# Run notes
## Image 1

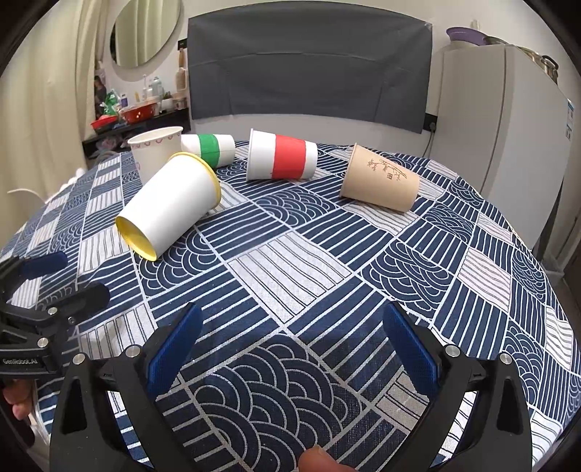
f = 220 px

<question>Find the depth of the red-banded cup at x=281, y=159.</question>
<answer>Around 26.6 cm.</answer>
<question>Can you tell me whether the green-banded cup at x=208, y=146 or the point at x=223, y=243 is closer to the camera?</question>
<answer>The point at x=223, y=243.</answer>
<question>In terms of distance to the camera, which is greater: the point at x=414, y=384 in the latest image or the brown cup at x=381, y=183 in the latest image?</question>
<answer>The brown cup at x=381, y=183 in the latest image.</answer>
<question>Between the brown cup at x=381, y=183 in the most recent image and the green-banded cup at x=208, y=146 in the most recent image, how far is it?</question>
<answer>Around 24.5 cm.</answer>
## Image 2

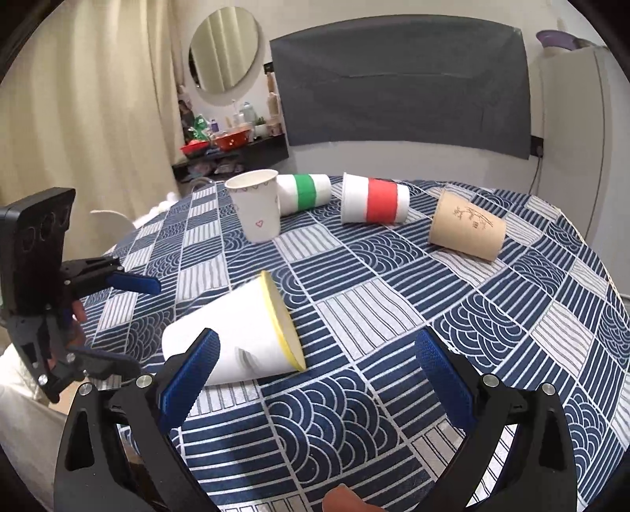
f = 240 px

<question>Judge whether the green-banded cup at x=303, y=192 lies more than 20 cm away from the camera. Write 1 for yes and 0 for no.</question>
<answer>1</answer>
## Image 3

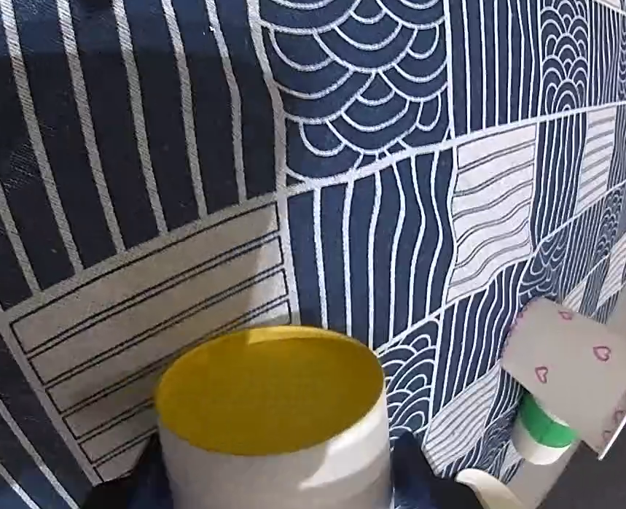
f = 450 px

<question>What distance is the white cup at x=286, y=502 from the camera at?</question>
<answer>Around 8.2 cm.</answer>
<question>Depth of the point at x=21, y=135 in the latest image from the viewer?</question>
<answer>Around 7.8 cm.</answer>
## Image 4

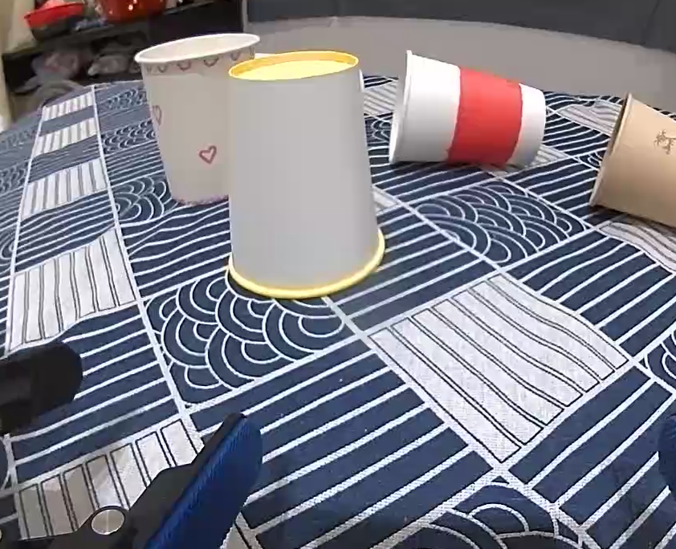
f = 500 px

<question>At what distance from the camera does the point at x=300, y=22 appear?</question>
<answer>Around 104.9 cm.</answer>
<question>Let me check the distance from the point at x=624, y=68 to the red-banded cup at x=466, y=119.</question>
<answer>Around 83.3 cm.</answer>
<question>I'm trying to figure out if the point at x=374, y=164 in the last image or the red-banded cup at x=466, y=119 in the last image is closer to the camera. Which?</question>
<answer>The red-banded cup at x=466, y=119 in the last image.</answer>
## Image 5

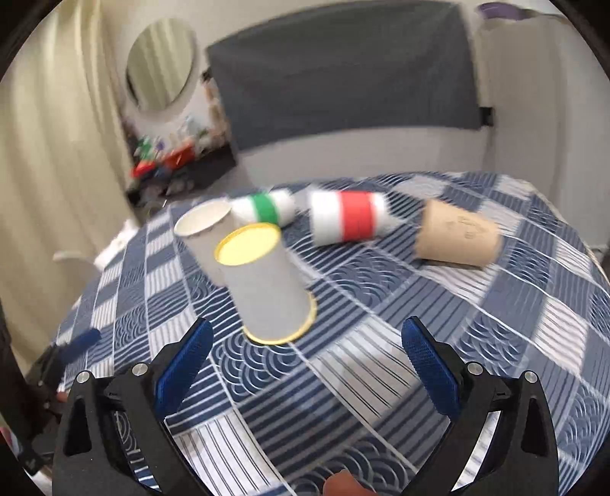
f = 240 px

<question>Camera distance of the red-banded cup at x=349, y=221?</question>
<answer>Around 26.0 cm.</answer>
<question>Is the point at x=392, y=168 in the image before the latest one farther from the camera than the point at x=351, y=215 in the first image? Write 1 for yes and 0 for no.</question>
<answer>1</answer>
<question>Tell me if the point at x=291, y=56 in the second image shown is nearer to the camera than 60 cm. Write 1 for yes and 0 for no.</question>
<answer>0</answer>
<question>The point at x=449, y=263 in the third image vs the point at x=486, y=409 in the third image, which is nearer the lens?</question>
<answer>The point at x=449, y=263 in the third image.</answer>
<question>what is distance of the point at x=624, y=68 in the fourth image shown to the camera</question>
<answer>Around 83.6 cm.</answer>
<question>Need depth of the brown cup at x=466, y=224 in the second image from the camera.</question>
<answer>Around 21.8 cm.</answer>
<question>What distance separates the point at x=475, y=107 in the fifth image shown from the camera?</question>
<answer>Around 62.2 cm.</answer>
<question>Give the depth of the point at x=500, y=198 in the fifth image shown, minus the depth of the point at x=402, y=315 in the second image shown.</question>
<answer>8.5 cm.</answer>
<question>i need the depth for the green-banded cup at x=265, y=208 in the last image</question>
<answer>Around 31.7 cm.</answer>
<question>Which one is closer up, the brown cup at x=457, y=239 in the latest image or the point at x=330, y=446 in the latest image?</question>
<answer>The point at x=330, y=446 in the latest image.</answer>
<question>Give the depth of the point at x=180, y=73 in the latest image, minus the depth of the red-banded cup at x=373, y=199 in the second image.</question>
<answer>52.2 cm.</answer>
